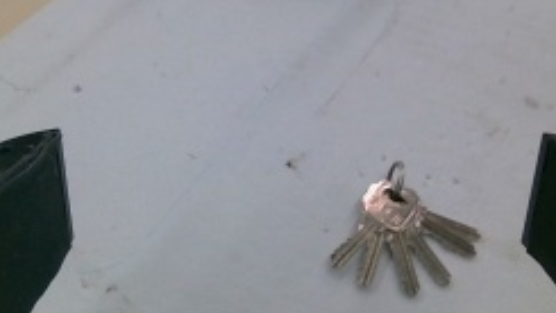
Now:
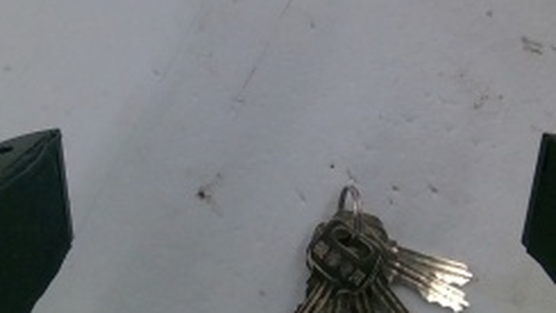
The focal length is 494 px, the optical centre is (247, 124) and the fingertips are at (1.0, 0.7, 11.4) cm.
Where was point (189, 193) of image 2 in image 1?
[280, 163]
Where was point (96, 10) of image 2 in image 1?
[229, 49]
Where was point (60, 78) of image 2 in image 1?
[198, 85]
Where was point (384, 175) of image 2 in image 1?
[420, 168]
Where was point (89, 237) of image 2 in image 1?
[206, 181]
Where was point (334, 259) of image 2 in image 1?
[381, 207]
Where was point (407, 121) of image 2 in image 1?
[439, 137]
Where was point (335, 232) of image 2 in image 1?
[383, 190]
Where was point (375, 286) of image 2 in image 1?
[409, 230]
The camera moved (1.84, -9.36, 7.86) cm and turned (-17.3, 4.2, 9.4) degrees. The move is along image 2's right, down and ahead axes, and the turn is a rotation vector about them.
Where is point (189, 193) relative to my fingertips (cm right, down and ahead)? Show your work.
In image 1: (280, 163)
Lens distortion: small
Corrected for the turn = (280, 163) rotated by (17.3, -4.2, -9.4) degrees = (238, 10)
Disparity in y = 10 - 193 = -183 px
Pixels from centre = 10 - 124 = -114 px
Depth = (focal length * move down - pixels from centre * move ahead) / disparity = (494 * (-9.36) - (-114) * 7.86) / (-183) = (-4623.84 - (-896.04)) / (-183) = -3727.8 / (-183) = 20.4 cm
Right of the camera = (x - centre x) * depth / focal length = (189 - 247) * 20.4 / 494 = -2.4 cm
Down from the camera = (y - centre y) * depth / focal length = (193 - 124) * 20.4 / 494 = 2.8 cm
From the fingertips = (right, down, depth) - fingertips = (-2.4, 2.8, 20.4) - (1.0, 0.7, 11.4) = (-3.4, 2.1, 9.0) cm
Between the fingers? no
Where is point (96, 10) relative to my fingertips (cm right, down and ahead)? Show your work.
In image 1: (229, 49)
Lens distortion: small
Corrected for the turn = (229, 49) rotated by (17.3, -4.2, -9.4) degrees = (162, -109)
Disparity in y = -109 - 10 = -119 px
Pixels from centre = -109 - 124 = -233 px
Depth = (focal length * move down - pixels from centre * move ahead) / disparity = (494 * (-9.36) - (-233) * 7.86) / (-119) = (-4623.84 - (-1831.38)) / (-119) = -2792.46 / (-119) = 23.5 cm
Right of the camera = (x - centre x) * depth / focal length = (96 - 247) * 23.5 / 494 = -7.2 cm
Down from the camera = (y - centre y) * depth / focal length = (10 - 124) * 23.5 / 494 = -5.4 cm
From the fingertips = (right, down, depth) - fingertips = (-7.2, -5.4, 23.5) - (1.0, 0.7, 11.4) = (-8.2, -6.1, 12.1) cm
Between the fingers? no
